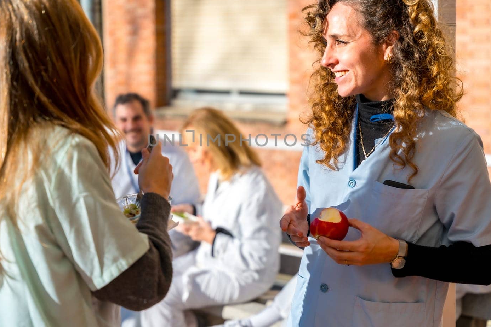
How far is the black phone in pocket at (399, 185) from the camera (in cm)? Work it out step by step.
Endpoints: (383, 181), (415, 189)
Actual span ~ 9.9 cm
Span in the image = sqrt((415 - 383)**2 + (189 - 181)**2) = 33 px
Focal length ~ 600 px
Distance = focal length * actual span / span in the image = 600 * 9.9 / 33 = 180.0 cm
